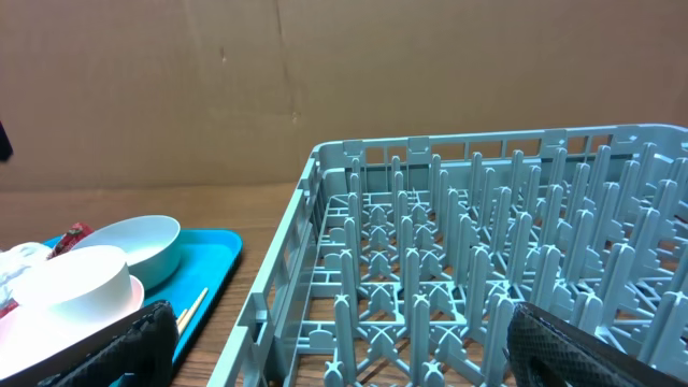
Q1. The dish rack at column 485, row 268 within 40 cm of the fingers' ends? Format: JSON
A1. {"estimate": true}

